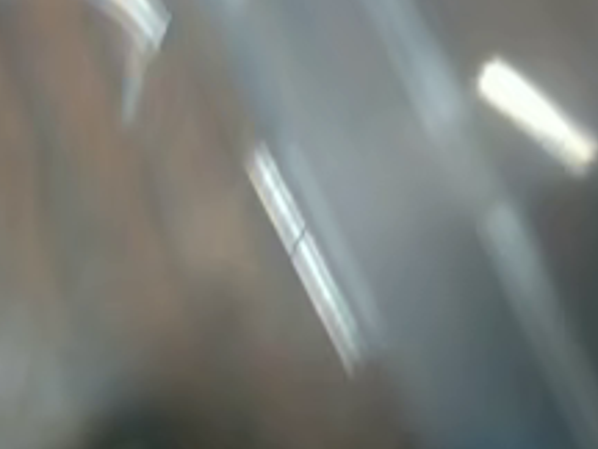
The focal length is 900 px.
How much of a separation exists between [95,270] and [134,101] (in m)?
0.030

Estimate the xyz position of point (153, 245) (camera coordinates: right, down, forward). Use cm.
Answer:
(-2.4, 0.4, 15.1)

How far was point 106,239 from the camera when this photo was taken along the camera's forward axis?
149 millimetres

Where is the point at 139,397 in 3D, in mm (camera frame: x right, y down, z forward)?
(-26, 29, 146)

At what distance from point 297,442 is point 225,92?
0.061m

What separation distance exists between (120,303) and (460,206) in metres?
0.062

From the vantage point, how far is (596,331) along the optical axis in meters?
0.162

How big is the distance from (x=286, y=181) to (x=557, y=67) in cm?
5.6

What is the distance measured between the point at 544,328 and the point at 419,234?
2.8 cm

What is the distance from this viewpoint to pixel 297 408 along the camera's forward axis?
0.150 meters

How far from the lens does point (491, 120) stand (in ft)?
0.543

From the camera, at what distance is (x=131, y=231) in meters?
0.150

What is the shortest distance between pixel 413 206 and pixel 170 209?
4.3 cm

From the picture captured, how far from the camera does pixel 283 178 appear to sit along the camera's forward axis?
15.7 centimetres

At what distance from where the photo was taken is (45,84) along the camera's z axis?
153 millimetres

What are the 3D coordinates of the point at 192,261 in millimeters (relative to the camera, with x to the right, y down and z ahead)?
(-18, 7, 151)

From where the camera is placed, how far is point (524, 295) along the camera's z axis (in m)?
0.161

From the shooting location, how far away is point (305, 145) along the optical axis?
0.159 m
